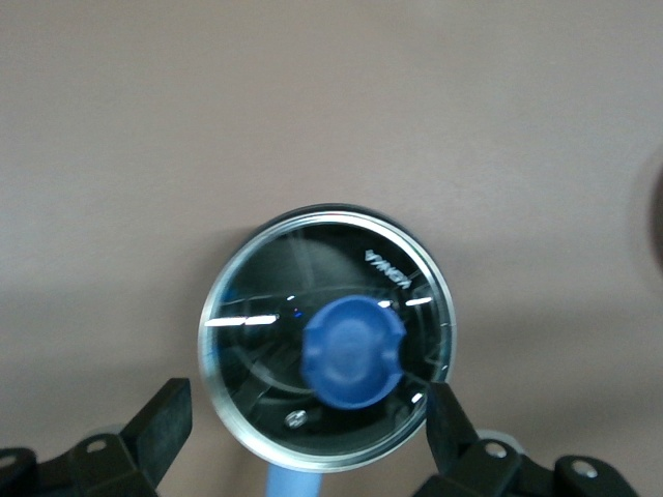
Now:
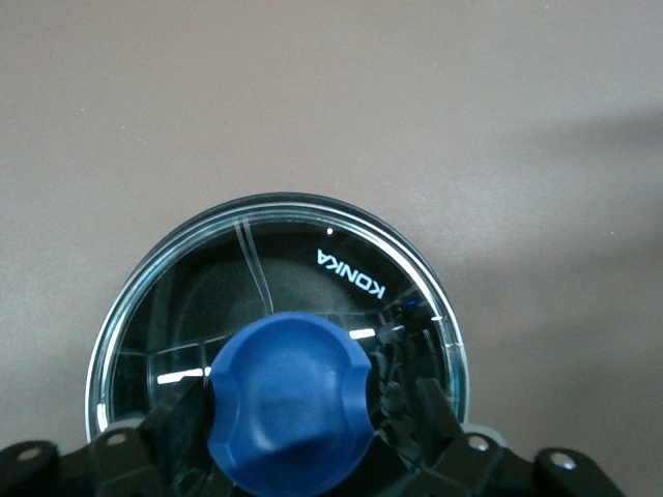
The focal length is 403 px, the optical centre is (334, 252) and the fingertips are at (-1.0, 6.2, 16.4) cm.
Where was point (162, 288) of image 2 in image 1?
[250, 261]
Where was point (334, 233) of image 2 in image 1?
[378, 239]
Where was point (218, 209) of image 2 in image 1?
[292, 214]
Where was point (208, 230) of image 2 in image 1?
[289, 226]
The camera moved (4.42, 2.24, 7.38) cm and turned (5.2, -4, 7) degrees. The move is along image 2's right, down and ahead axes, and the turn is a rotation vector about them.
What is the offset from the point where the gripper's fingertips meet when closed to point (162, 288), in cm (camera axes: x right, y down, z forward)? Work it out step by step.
In image 1: (250, 261)
Lens distortion: small
Corrected for the turn = (250, 261) rotated by (-5.2, 4, -7) degrees = (282, 306)
Disparity in x = 282 − 162 = 120 px
Pixels from centre = 282 − 334 = -52 px
Depth = (focal length × move right − pixels from centre × move ahead) / disparity = (403 × 4.42 − (-52) × 7.38) / 120 = (1781.26 − (-383.76)) / 120 = 2165.02 / 120 = 18.0 cm
Right of the camera = (x − centre x) × depth / focal length = (162 − 334) × 18.0 / 403 = -7.7 cm
Down from the camera = (y − centre y) × depth / focal length = (288 − 252) × 18.0 / 403 = 1.6 cm
Offset = (right, down, depth) − fingertips = (-7.7, 1.6, 18.0) − (-1.0, 6.2, 16.4) = (-6.7, -4.6, 1.6) cm
Between the fingers? no
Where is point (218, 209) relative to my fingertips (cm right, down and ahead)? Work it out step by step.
In image 1: (292, 214)
Lens distortion: small
Corrected for the turn = (292, 214) rotated by (-5.2, 4, -7) degrees = (318, 254)
Disparity in x = 318 − 218 = 100 px
Pixels from centre = 318 − 334 = -16 px
Depth = (focal length × move right − pixels from centre × move ahead) / disparity = (403 × 4.42 − (-16) × 7.38) / 100 = (1781.26 − (-118.08)) / 100 = 1899.34 / 100 = 19.0 cm
Right of the camera = (x − centre x) × depth / focal length = (218 − 334) × 19.0 / 403 = -5.5 cm
Down from the camera = (y − centre y) × depth / focal length = (209 − 252) × 19.0 / 403 = -2.0 cm
Offset = (right, down, depth) − fingertips = (-5.5, -2.0, 19.0) − (-1.0, 6.2, 16.4) = (-4.5, -8.2, 2.6) cm
Between the fingers? no
